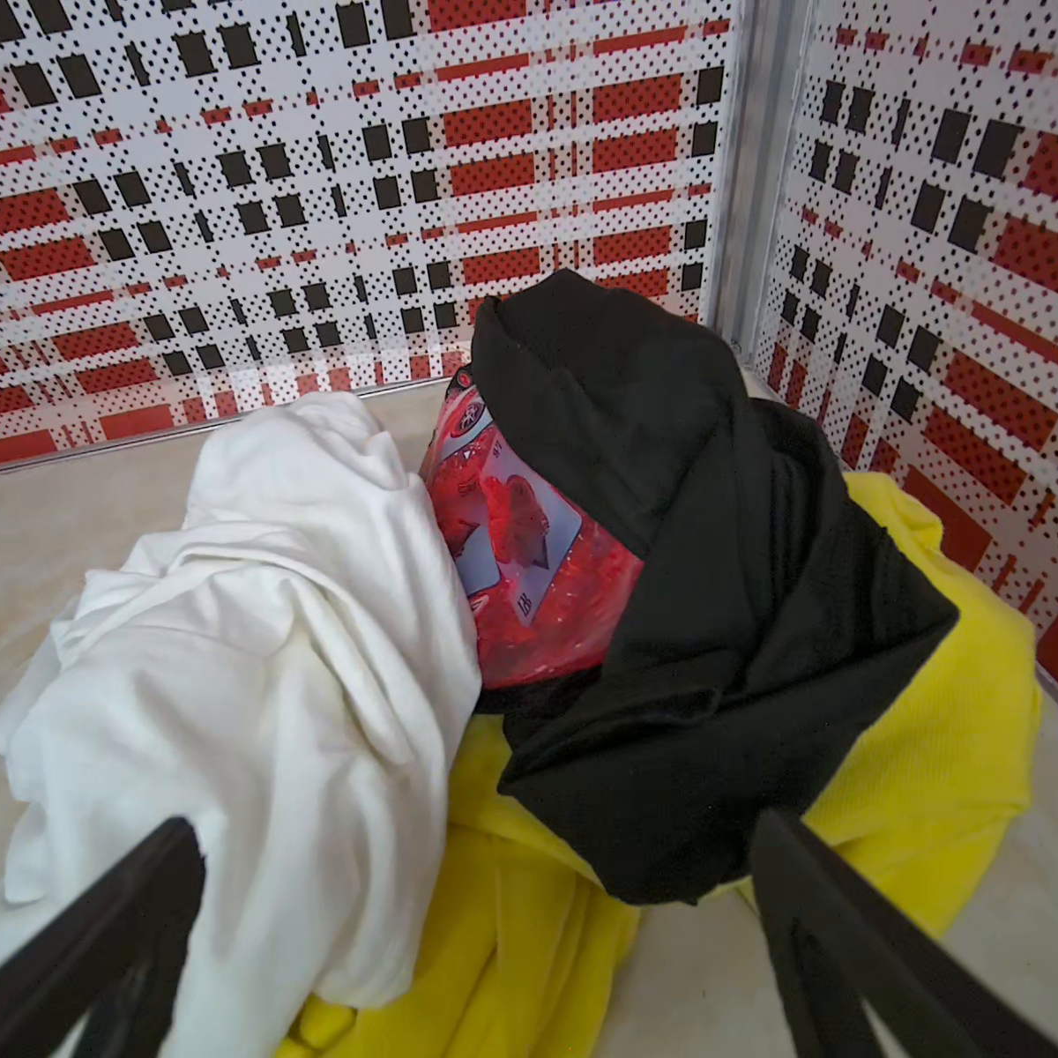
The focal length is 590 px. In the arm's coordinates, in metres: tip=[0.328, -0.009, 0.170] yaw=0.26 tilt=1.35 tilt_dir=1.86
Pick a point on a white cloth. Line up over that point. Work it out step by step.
White cloth: at (247, 689)
Spot straight below the gripper: (528, 1032)
Gap right in the picture: about -0.075 m
Gap up in the picture: about 0.067 m
Picture right, in the arm's axes = (cos(yaw), sin(yaw)) = (cos(0.26), sin(0.26)) = (0.966, 0.257)
Picture up, in the arm's axes = (-sin(yaw), cos(yaw)) = (-0.257, 0.966)
Move = gap right * picture right + gap up * picture up = -0.075 * (0.966, 0.257) + 0.067 * (-0.257, 0.966) = (-0.090, 0.045) m
Target = tip + move = (0.328, -0.009) + (-0.090, 0.045) = (0.238, 0.036) m
Distance to move = sqrt((-0.090)^2 + 0.045^2) = 0.101 m
Lined up before moving (within 0.02 m)? 0.101 >= 0.02, so no
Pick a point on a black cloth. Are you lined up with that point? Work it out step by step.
Black cloth: at (782, 626)
Spot straight below the gripper: (528, 1032)
Gap right in the picture: about 0.082 m
Gap up in the picture: about 0.071 m
Picture right, in the arm's axes = (cos(yaw), sin(yaw)) = (cos(0.26), sin(0.26)) = (0.966, 0.257)
Picture up, in the arm's axes = (-sin(yaw), cos(yaw)) = (-0.257, 0.966)
Move = gap right * picture right + gap up * picture up = 0.082 * (0.966, 0.257) + 0.071 * (-0.257, 0.966) = (0.061, 0.090) m
Target = tip + move = (0.328, -0.009) + (0.061, 0.090) = (0.389, 0.081) m
Distance to move = sqrt(0.061^2 + 0.090^2) = 0.109 m
Lined up (within 0.02 m)? 0.109 >= 0.02, so no
